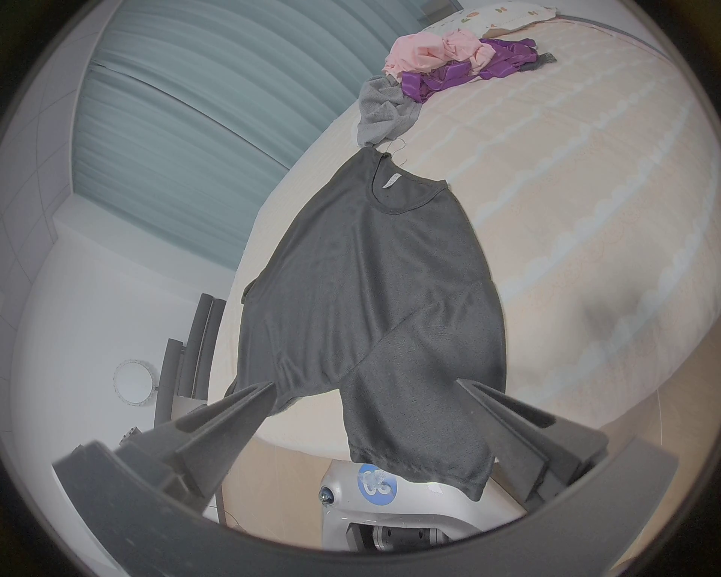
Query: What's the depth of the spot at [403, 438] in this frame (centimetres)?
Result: 13.6 centimetres
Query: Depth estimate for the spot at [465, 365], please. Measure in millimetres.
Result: 128 millimetres
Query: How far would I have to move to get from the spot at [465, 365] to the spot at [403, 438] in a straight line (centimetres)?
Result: 8.0 centimetres
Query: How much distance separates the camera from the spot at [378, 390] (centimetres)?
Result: 16.9 centimetres
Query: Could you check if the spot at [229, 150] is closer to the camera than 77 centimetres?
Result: no
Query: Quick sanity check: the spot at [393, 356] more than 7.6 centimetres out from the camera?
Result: yes
